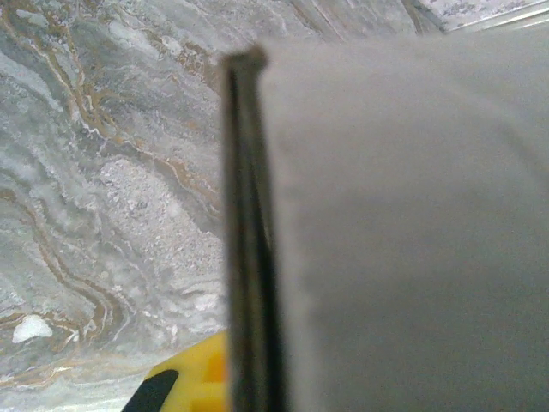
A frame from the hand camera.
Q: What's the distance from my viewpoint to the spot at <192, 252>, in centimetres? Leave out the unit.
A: 30.2
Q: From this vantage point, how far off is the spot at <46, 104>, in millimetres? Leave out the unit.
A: 222
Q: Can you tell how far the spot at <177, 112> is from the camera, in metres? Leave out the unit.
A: 0.283
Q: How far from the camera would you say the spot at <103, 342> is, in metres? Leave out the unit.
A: 0.255
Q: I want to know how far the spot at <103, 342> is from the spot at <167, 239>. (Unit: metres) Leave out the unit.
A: 0.091
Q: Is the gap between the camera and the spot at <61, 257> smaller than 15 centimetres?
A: No
